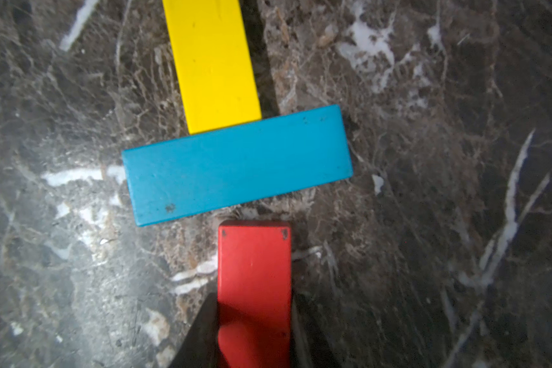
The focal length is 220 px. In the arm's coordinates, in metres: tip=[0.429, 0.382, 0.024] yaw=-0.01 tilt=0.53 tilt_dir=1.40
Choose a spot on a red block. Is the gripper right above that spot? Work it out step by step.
Red block: pixel (253, 276)
Spot straight below the gripper: (251, 304)
Gap right in the picture ~ -0.001 m
Gap up in the picture ~ 0.015 m
Picture right, in the arm's axes = (cos(yaw), sin(yaw)) = (cos(-0.01), sin(-0.01)) = (1.000, -0.010)
Picture up, in the arm's axes = (-sin(yaw), cos(yaw)) = (0.010, 1.000)
Move = gap right * picture right + gap up * picture up = -0.001 * (1.000, -0.010) + 0.015 * (0.010, 1.000) = (-0.001, 0.015) m
New position = tip + move = (0.429, 0.382) + (-0.001, 0.015) = (0.428, 0.397) m
Length of the move = sqrt((-0.001)**2 + 0.015**2) = 0.015 m
Lined up (within 0.02 m)? 0.015 < 0.02, so yes
